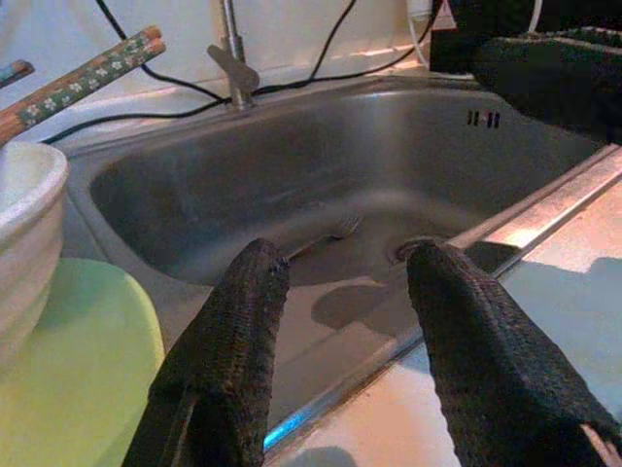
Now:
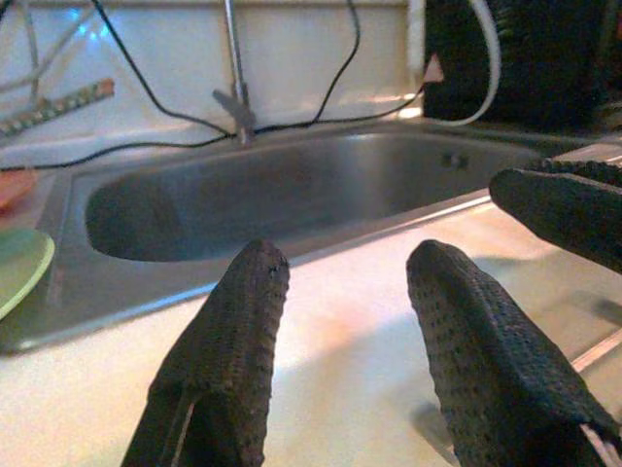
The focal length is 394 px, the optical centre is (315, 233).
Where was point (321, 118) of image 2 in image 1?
[317, 75]
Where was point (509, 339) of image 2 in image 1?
on the gripper
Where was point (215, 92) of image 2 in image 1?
[209, 49]
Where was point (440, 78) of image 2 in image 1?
[452, 25]
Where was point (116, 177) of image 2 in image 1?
[107, 159]
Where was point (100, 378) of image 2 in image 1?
out of view
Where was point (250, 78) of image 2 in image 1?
[239, 30]
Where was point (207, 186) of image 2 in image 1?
[211, 162]
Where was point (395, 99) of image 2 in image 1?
[388, 53]
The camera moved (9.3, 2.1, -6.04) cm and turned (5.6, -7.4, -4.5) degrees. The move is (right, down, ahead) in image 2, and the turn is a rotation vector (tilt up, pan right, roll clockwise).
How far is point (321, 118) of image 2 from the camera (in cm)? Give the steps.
Match in image 1: (317, 75)
Lens distortion: small
Without the rotation = (317, 75) rotated by (-5.6, 7.4, 4.5) degrees = (378, 119)
Disparity in x = 378 - 321 = 57 px
Pixels from centre = 378 - 315 = 63 px
Depth = (focal length * move right - pixels from centre * move ahead) / disparity = (394 * 9.3 - 63 * (-6.04)) / 57 = (3664.2 - (-380.52)) / 57 = 4044.72 / 57 = 71.0 cm
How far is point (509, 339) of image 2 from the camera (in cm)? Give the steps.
Match in image 1: it moves with the camera, so can't triangulate
Estimated depth ≈ 6.3 cm
